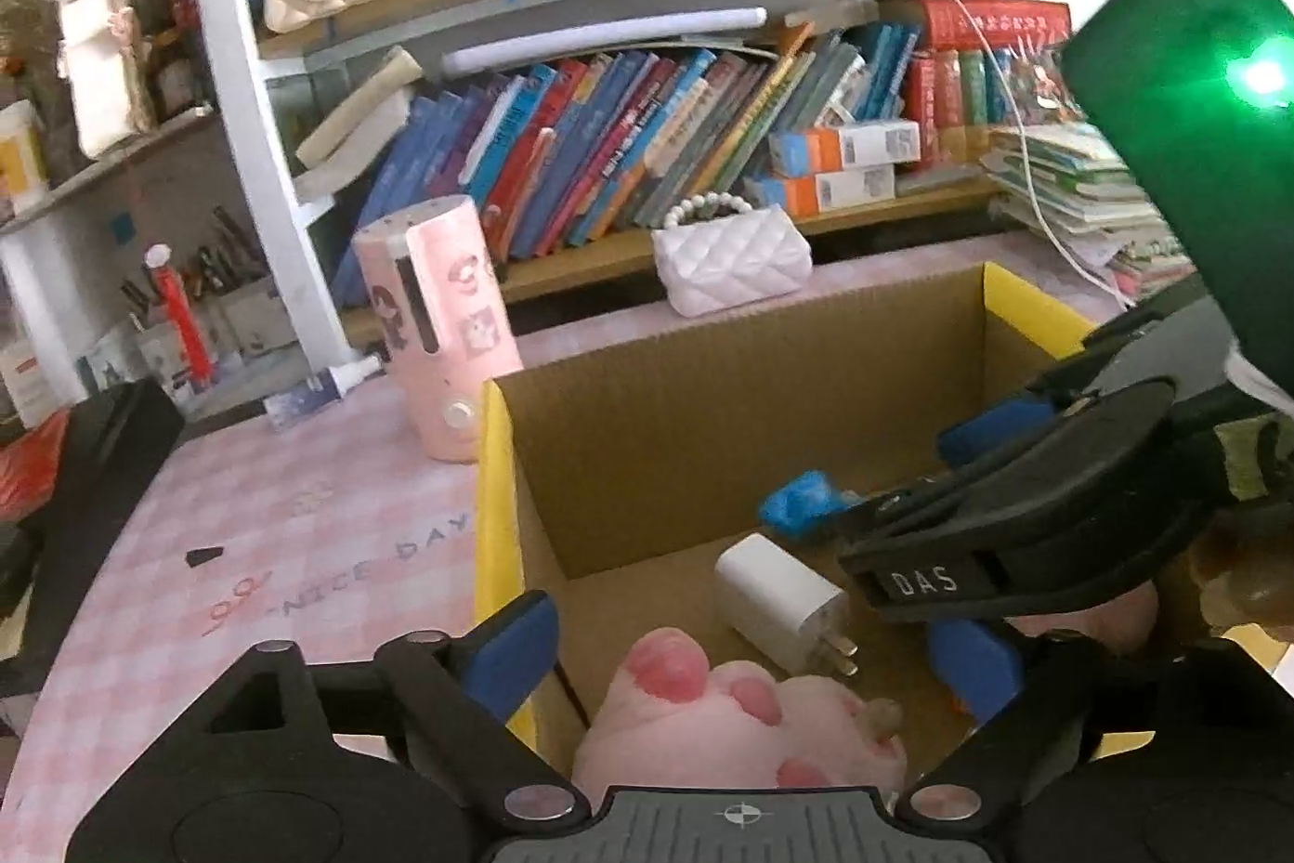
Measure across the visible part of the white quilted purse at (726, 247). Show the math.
True size ≈ 12.8 cm
Edge pixels: (656, 266), (797, 230)
Apparent size = √((797 - 656)² + (266 - 230)²) = 146 px
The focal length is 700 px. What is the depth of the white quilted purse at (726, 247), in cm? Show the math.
Depth = focal length × true size / apparent size = 700 × 12.8 / 146 = 61.4 cm
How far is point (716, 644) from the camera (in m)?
0.300
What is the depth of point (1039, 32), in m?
0.691
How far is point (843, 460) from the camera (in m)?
0.350
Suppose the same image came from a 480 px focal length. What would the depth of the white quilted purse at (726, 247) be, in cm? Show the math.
Depth = focal length × true size / apparent size = 480 × 12.8 / 146 = 42.1 cm
